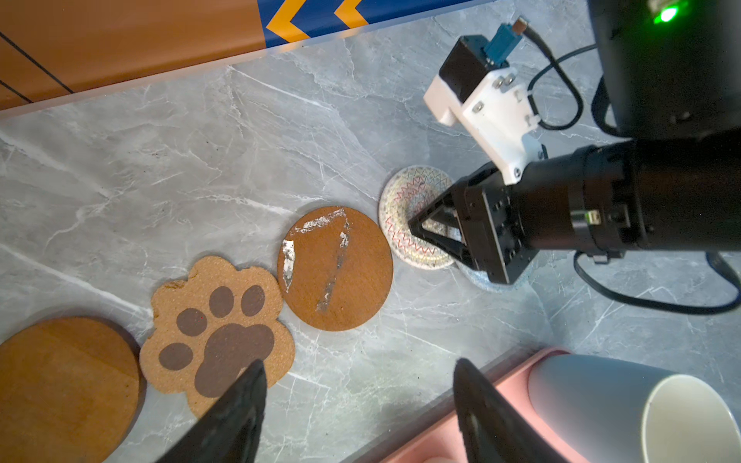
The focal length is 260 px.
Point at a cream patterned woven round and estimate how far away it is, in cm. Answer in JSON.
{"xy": [418, 184], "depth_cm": 28.2}
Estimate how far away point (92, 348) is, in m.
0.200
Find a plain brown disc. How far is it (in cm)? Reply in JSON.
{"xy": [70, 378], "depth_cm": 19.4}
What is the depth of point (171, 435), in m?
0.207
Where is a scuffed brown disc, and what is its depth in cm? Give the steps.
Position in the image: (335, 264)
Opposite edges: (278, 268), (392, 268)
Size in pixels = 392 − 278 = 114 px
Real size ≈ 10.7 cm
Depth = focal length × real size / size in pixels = 260 × 10.7 / 114 = 24.4 cm
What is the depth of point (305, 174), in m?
0.269
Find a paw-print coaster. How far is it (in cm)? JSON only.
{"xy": [220, 328], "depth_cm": 22.1}
